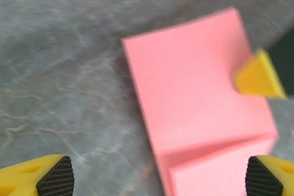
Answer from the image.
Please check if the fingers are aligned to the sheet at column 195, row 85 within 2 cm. No
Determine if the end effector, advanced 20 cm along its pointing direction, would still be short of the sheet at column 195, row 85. No
